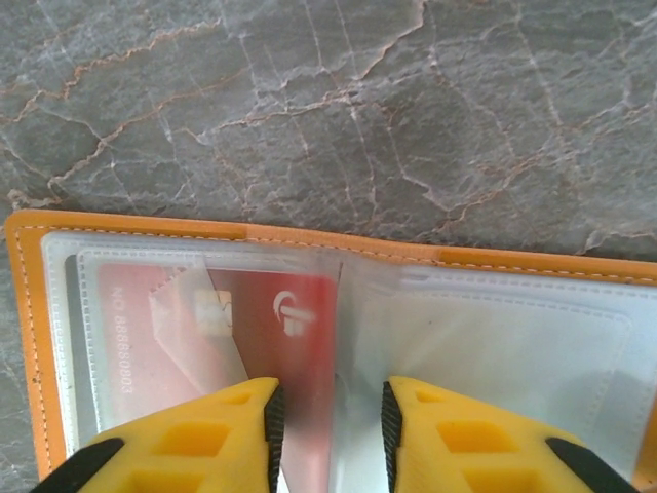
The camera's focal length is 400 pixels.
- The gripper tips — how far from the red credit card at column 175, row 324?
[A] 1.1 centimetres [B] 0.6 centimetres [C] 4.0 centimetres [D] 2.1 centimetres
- C
